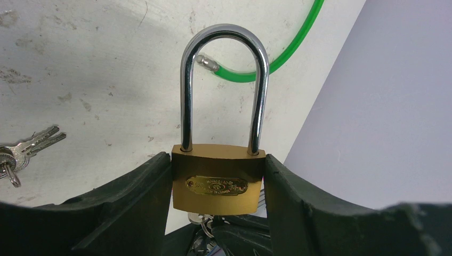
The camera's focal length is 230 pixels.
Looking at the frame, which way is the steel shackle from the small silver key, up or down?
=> up
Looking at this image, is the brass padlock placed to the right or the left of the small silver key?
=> right
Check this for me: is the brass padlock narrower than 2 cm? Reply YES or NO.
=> NO
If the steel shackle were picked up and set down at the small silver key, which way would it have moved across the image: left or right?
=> left
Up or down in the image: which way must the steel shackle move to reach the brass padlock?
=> down
